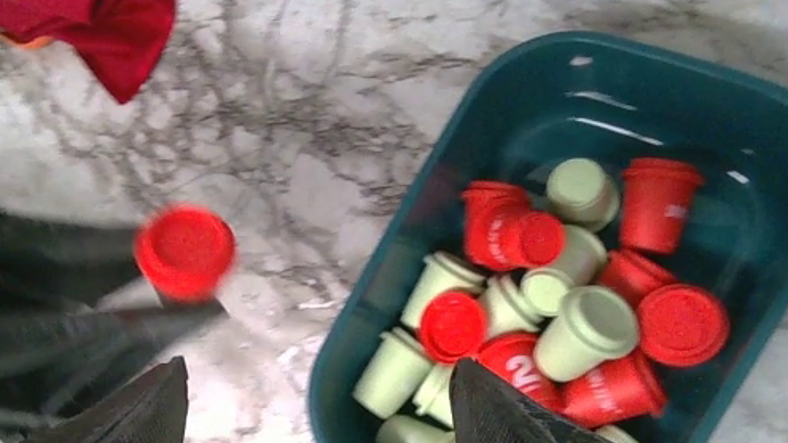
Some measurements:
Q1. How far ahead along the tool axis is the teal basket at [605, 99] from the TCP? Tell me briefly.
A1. 211 millimetres more.

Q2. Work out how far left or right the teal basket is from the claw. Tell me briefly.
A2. Looks like 152 millimetres right.

